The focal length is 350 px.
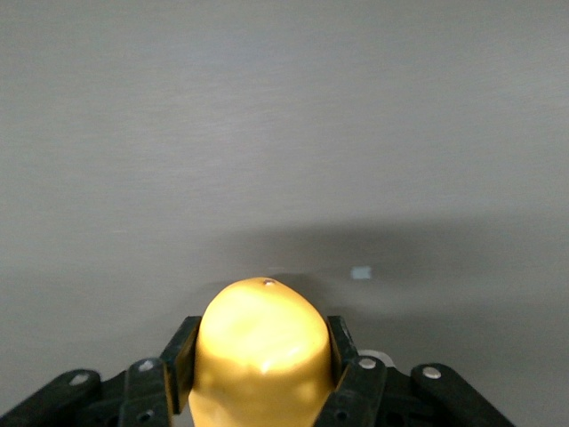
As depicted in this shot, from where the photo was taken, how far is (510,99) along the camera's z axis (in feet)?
0.56

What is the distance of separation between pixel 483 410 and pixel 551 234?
0.13 metres

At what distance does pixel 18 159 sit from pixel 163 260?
0.299ft

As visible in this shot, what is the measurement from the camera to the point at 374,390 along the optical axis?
98mm

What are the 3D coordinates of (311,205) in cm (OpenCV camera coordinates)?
(1.2, -0.6, 17.7)

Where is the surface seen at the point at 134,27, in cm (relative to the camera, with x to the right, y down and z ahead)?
(-7.7, -9.6, 17.2)

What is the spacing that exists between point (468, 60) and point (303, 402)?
0.18 meters

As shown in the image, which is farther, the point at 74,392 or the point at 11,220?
the point at 11,220

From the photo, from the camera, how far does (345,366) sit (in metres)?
0.12

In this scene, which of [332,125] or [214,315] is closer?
[214,315]

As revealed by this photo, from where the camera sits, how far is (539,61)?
0.17m

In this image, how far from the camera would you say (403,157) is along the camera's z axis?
0.17 metres

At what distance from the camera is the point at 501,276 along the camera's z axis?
0.584 feet

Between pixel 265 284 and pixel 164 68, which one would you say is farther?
pixel 164 68

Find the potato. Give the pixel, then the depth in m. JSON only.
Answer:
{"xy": [262, 342], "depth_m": 0.133}

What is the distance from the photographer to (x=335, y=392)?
0.09 meters

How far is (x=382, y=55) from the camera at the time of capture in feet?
0.56

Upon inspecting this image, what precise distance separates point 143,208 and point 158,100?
0.06 metres
